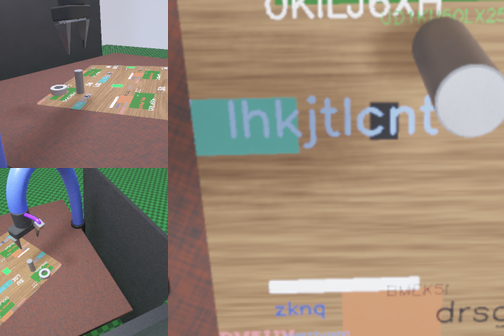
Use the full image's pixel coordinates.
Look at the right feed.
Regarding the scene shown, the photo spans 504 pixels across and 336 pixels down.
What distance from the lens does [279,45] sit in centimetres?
30.5

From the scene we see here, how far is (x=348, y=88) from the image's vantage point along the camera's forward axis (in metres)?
0.313

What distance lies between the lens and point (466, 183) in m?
0.334

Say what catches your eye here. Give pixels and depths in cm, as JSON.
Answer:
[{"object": "cylinder", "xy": [460, 79], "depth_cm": 23.4}]

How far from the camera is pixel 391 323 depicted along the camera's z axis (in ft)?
1.209

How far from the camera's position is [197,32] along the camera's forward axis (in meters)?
0.302
